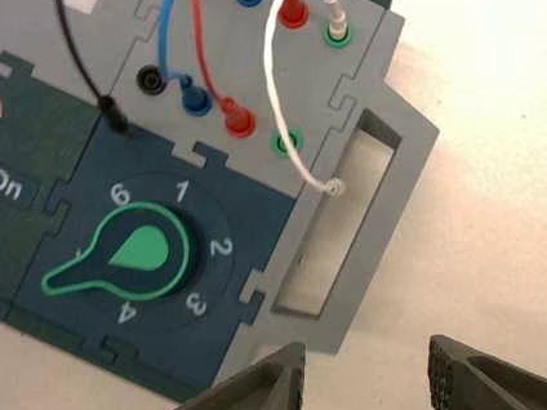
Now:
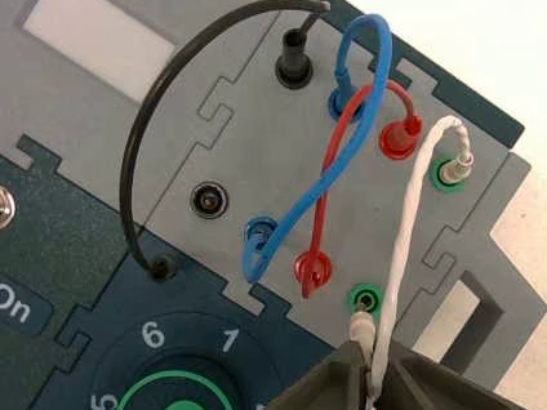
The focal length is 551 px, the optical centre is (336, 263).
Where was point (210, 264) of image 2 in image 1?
[159, 131]
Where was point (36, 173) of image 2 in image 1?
[15, 79]
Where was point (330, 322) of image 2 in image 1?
[262, 166]
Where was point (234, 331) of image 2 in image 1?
[184, 184]
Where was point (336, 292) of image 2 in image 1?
[262, 139]
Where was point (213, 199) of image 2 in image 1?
[154, 78]
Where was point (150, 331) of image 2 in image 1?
[118, 192]
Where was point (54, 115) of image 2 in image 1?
[25, 33]
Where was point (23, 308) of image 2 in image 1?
[15, 187]
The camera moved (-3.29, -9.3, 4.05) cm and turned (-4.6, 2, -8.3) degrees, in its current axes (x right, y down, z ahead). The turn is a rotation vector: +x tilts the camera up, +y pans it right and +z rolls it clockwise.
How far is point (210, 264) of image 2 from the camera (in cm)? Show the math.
In image 1: (159, 131)
Lens distortion: small
Corrected for the turn = (159, 131) rotated by (4.6, -2, 8.3) degrees = (158, 55)
Shift in y = 55 - 264 = -209 px
Pixels from centre = 55 - 263 = -208 px
Depth = (focal length · move down - pixels from centre · move ahead) / shift = (551 · (-9.3) - (-208) · 4.05) / (-209) = (-5124.3 - (-842.4)) / (-209) = -4281.9 / (-209) = 20.5 cm
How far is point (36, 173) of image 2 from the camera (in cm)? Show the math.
In image 1: (15, 79)
Lens distortion: small
Corrected for the turn = (15, 79) rotated by (4.6, -2, 8.3) degrees = (12, -25)
Shift in y = -25 - 173 = -198 px
Pixels from centre = -25 - 263 = -288 px
Depth = (focal length · move down - pixels from centre · move ahead) / shift = (551 · (-9.3) - (-288) · 4.05) / (-198) = (-5124.3 - (-1166.4)) / (-198) = -3957.9 / (-198) = 20.0 cm
